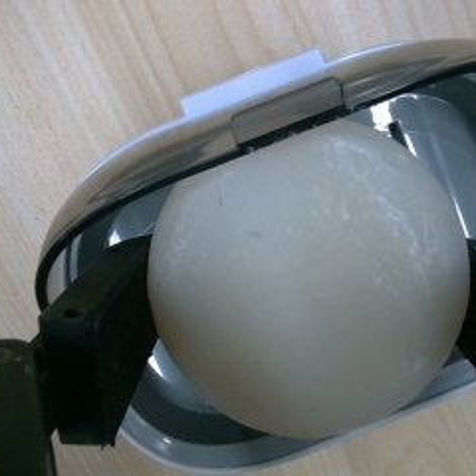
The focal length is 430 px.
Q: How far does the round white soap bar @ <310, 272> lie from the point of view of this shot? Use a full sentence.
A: The distance from the camera to the round white soap bar @ <310, 272> is 3.0 in.
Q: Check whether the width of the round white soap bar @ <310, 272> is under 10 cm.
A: yes
